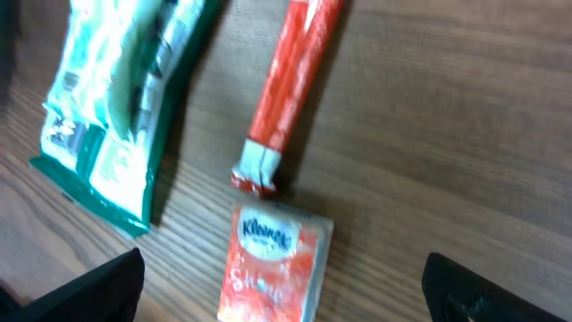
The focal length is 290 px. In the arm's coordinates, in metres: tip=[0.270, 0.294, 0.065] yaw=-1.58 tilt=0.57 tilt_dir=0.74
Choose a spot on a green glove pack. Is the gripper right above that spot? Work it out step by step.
Green glove pack: pixel (136, 39)
Where the gripper would land: (331, 223)
Offset right in the picture ≈ -0.122 m
Offset up in the picture ≈ 0.109 m
Picture right, in the arm's axes = (cos(yaw), sin(yaw)) = (cos(-1.58), sin(-1.58)) = (-0.009, -1.000)
Picture up, in the arm's axes = (-sin(yaw), cos(yaw)) = (1.000, -0.009)
Move = offset right × picture right + offset up × picture up = -0.122 × (-0.009, -1.000) + 0.109 × (1.000, -0.009) = (0.110, 0.121) m
Goal = tip + move = (0.270, 0.294) + (0.110, 0.121) = (0.380, 0.415) m
Length of the move = √(0.110² + 0.121²) = 0.164 m
Lined up (within 0.02 m)? 0.164 ≥ 0.02, so no
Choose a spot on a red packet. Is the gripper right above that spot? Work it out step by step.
Red packet: pixel (313, 14)
Where the gripper would land: (331, 223)
Offset right in the picture ≈ -0.010 m
Offset up in the picture ≈ 0.111 m
Picture right, in the arm's axes = (cos(yaw), sin(yaw)) = (cos(-1.58), sin(-1.58)) = (-0.009, -1.000)
Picture up, in the arm's axes = (-sin(yaw), cos(yaw)) = (1.000, -0.009)
Move = offset right × picture right + offset up × picture up = -0.010 × (-0.009, -1.000) + 0.111 × (1.000, -0.009) = (0.111, 0.009) m
Goal = tip + move = (0.270, 0.294) + (0.111, 0.009) = (0.381, 0.303) m
Length of the move = √(0.111² + 0.009²) = 0.111 m
Lined up (within 0.02 m)? 0.111 ≥ 0.02, so no
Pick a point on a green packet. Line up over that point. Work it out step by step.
Green packet: pixel (100, 166)
Where the gripper would land: (331, 223)
Offset right in the picture ≈ -0.185 m
Offset up in the picture ≈ 0.025 m
Picture right, in the arm's axes = (cos(yaw), sin(yaw)) = (cos(-1.58), sin(-1.58)) = (-0.009, -1.000)
Picture up, in the arm's axes = (-sin(yaw), cos(yaw)) = (1.000, -0.009)
Move = offset right × picture right + offset up × picture up = -0.185 × (-0.009, -1.000) + 0.025 × (1.000, -0.009) = (0.027, 0.185) m
Goal = tip + move = (0.270, 0.294) + (0.027, 0.185) = (0.297, 0.479) m
Length of the move = √(0.027² + 0.185²) = 0.187 m
Lined up before moving (within 0.02 m)? 0.187 ≥ 0.02, so no
